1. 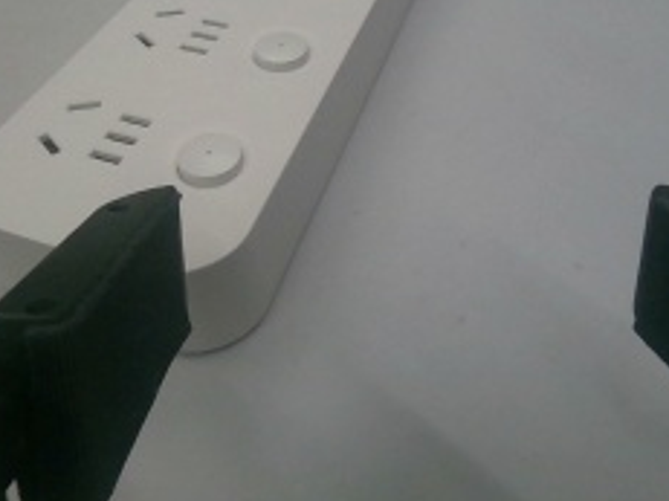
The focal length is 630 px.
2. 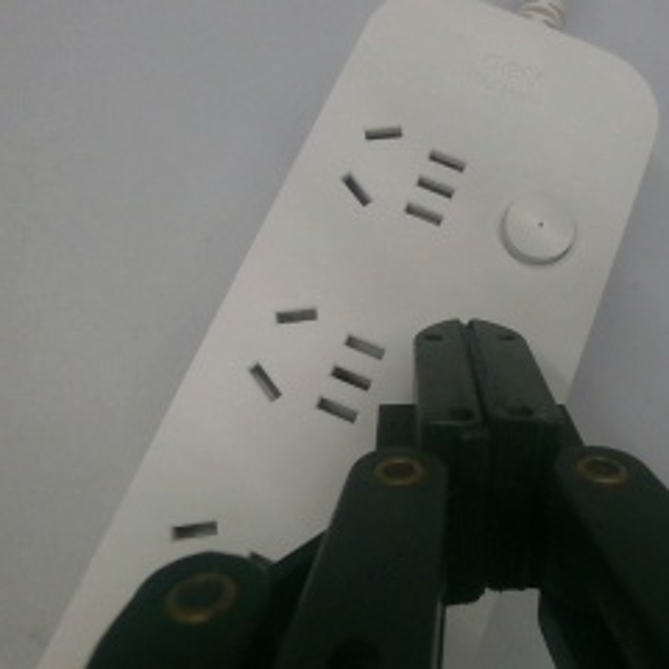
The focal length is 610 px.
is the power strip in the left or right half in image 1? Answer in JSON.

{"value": "left"}

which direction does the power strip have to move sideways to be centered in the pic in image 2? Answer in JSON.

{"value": "left"}

